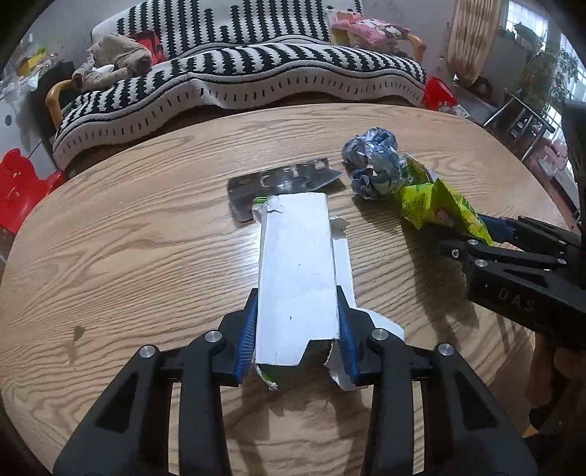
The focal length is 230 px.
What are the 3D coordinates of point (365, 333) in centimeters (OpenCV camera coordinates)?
(2.8, 3.8, 8.0)

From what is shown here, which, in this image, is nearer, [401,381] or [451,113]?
[401,381]

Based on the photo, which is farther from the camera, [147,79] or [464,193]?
[147,79]

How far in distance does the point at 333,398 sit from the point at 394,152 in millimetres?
183

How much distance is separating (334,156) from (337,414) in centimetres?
24.3

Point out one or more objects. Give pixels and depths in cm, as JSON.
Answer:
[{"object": "round wood-grain table", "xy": [128, 227], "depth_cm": 17.8}]

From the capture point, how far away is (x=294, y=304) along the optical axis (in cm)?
9.9

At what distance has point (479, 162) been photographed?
281mm

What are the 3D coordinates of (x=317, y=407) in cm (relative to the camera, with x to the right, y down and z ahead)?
(1.4, 10.1, 10.5)

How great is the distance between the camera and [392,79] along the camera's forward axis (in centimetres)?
70.6

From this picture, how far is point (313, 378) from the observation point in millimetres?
117

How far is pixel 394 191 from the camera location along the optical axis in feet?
0.572

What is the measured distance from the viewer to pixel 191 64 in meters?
0.518

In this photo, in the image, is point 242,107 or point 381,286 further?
point 242,107

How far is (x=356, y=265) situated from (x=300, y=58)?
0.767 m

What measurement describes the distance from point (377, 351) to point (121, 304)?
180 mm

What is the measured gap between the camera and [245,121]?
29.1 centimetres

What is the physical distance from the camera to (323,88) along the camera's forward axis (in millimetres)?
679
